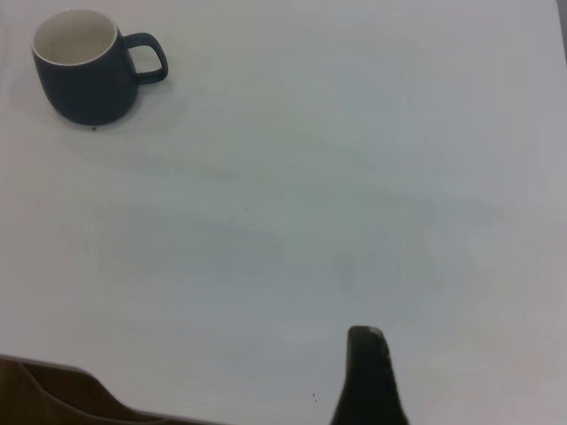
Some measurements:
Looking at this photo, what's the depth of the spot at (x=563, y=218), in millimeters? A rough figure will do.
=> 541 mm
Tell me how far into the scene the spot at (x=115, y=166) sits, measured from the camera. Report lengths in millimeters. A rough figure will do.
=> 558 mm
Estimate depth: the spot at (x=483, y=213). Report lengths in millimeters. A rough figure will do.
=> 542 mm
How long would a straight line from the spot at (x=504, y=124) to the spot at (x=565, y=183) be, in millimeters? A rough figure will do.
=> 90 mm
How far is the spot at (x=512, y=208) from where the picture was taken, in millimeters? A rough figure will do.
=> 546 mm
What is the direct line distance between the spot at (x=563, y=218) and the spot at (x=483, y=213), in millimeters? A rough figure will do.
=> 79 mm
Compute the depth of the spot at (x=142, y=45) in camera coordinates. Report lengths in millimeters. A rough figure will do.
=> 568 mm
